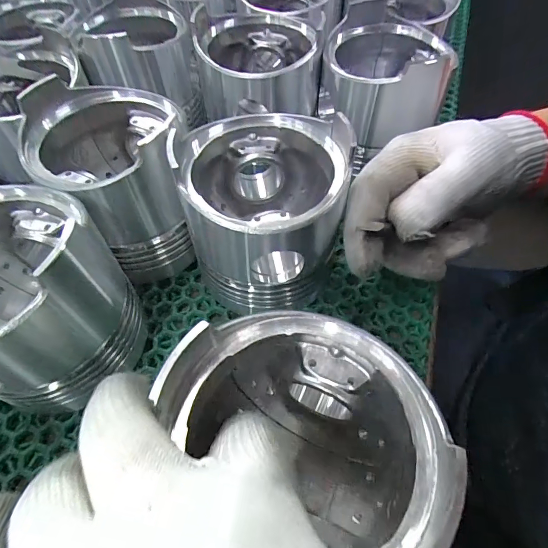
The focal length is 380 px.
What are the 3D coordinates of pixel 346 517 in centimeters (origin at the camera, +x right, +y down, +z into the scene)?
(2.8, 9.3, 14.5)

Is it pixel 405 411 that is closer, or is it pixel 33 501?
pixel 33 501

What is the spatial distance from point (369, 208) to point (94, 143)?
0.174 m

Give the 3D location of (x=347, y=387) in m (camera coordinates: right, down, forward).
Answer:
(0.026, 0.040, 0.135)

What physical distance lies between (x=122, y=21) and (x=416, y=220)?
264mm

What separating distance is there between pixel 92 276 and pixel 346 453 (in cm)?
14.3

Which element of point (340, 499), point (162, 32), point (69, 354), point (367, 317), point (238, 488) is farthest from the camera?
point (162, 32)

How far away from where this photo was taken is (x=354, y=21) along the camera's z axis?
259 millimetres

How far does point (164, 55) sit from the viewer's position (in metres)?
0.261

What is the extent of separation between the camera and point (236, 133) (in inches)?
8.14

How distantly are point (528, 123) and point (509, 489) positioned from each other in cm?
24.5

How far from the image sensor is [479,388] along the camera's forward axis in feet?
1.143

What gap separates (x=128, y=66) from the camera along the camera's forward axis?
254 millimetres

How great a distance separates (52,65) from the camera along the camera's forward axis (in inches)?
9.71

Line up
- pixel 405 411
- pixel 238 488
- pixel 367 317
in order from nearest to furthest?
pixel 238 488 → pixel 405 411 → pixel 367 317

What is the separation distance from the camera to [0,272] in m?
0.200

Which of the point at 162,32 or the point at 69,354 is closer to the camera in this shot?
the point at 69,354

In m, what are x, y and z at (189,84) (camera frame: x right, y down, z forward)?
(-0.064, -0.144, 0.287)

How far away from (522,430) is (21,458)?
0.315m

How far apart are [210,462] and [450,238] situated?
172 mm

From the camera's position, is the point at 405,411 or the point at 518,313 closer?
the point at 405,411

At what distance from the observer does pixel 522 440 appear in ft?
0.877

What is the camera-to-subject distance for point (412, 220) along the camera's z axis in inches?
7.25
